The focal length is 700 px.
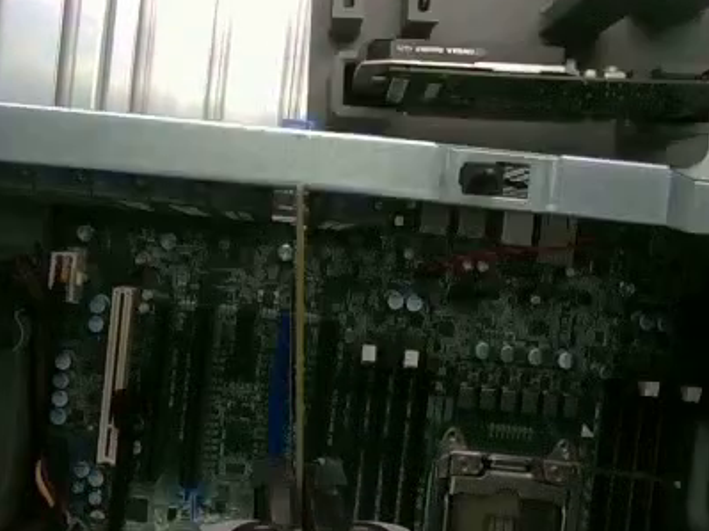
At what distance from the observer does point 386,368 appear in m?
0.35

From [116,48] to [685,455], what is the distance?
0.36 metres

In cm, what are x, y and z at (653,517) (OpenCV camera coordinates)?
(14.9, 12.7, 37.2)

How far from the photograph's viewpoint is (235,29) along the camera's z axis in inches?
14.06

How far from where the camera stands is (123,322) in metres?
0.33

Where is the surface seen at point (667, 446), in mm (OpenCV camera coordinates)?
(156, 91, 373)

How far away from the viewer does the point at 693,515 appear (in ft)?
1.22

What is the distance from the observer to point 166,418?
0.34m

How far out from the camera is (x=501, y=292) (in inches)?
14.32

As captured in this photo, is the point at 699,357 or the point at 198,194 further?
the point at 699,357

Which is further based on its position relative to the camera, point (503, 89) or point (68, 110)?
point (503, 89)

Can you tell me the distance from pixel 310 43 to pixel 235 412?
0.631 ft

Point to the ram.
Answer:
[301,343]

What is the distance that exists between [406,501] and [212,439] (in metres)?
0.10

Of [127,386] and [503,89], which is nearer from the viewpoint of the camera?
[503,89]

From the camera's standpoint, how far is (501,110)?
34.4cm

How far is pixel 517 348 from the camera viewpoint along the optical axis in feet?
1.20

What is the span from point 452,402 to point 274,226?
0.413ft
